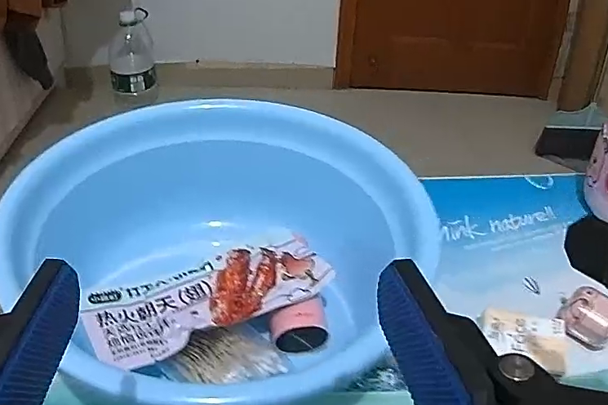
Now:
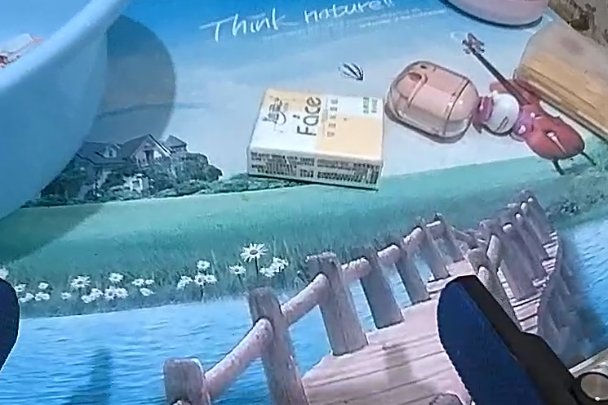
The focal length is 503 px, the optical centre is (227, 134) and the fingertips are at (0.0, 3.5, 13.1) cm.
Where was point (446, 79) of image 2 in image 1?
[605, 304]
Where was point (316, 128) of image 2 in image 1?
[524, 346]
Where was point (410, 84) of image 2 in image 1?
[580, 308]
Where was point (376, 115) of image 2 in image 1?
[561, 335]
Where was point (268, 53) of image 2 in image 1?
[469, 263]
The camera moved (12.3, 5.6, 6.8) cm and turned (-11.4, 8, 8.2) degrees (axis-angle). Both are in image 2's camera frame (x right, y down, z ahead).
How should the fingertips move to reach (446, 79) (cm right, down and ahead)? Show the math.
Same point in image 1: (605, 304)
Lens distortion: too large to triangulate
Depth ≈ 25.7 cm
Right of the camera ≈ 12.0 cm
Down from the camera ≈ -3.0 cm
From the fingertips = (right, down, depth) − fingertips = (12.0, -3.0, 25.7) − (0.0, 3.5, 13.1) = (12.0, -6.5, 12.6) cm
Between the fingers? no
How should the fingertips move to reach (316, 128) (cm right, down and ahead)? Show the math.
Same point in image 1: (524, 346)
Lens distortion: too large to triangulate
Depth ≈ 23.9 cm
Right of the camera = (x − centre x) × depth ÷ focal length = (316 − 227) × 23.9 ÷ 503 = 4.2 cm
Down from the camera = (y − centre y) × depth ÷ focal length = (128 − 134) × 23.9 ÷ 503 = -0.3 cm
From the fingertips = (right, down, depth) − fingertips = (4.2, -0.3, 23.9) − (0.0, 3.5, 13.1) = (4.2, -3.8, 10.8) cm
Between the fingers? no
